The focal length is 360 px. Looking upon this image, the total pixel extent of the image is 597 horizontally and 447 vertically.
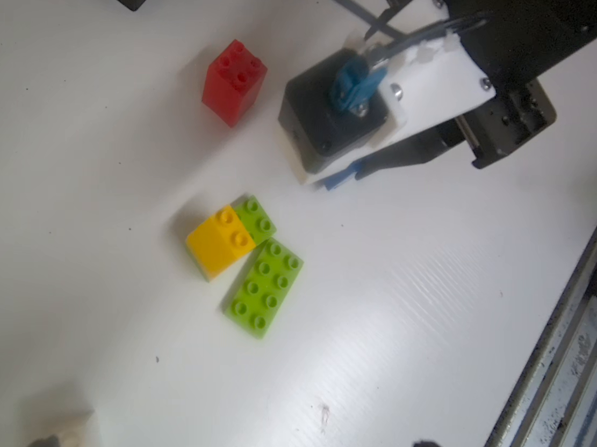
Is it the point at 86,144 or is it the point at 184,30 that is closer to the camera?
the point at 86,144

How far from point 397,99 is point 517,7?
0.07 meters

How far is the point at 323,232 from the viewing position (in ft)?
0.96

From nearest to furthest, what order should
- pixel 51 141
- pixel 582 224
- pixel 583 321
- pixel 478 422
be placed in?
pixel 51 141
pixel 478 422
pixel 583 321
pixel 582 224

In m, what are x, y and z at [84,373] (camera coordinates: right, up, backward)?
(-0.133, -0.087, -0.198)

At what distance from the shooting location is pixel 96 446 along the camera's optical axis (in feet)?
0.62

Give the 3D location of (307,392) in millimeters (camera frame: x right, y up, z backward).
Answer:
(5, -113, -252)

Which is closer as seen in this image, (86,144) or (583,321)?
(86,144)

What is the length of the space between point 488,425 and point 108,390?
28.8 cm

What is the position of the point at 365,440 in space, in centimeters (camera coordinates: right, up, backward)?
(4.6, -14.6, -26.0)

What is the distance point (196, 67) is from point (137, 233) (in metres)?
0.14

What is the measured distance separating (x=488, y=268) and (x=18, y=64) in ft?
1.32

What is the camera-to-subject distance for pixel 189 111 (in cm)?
27.4

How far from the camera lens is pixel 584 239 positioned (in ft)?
1.32

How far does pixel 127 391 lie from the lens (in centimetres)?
20.5

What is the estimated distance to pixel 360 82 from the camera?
0.462 feet

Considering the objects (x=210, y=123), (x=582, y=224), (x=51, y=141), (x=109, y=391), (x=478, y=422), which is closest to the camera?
(x=109, y=391)

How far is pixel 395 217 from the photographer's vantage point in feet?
1.06

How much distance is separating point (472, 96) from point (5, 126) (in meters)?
0.27

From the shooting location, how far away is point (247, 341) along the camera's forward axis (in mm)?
245

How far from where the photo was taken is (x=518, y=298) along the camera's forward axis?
350 millimetres

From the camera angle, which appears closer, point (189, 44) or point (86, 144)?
point (86, 144)

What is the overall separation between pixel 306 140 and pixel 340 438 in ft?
0.67
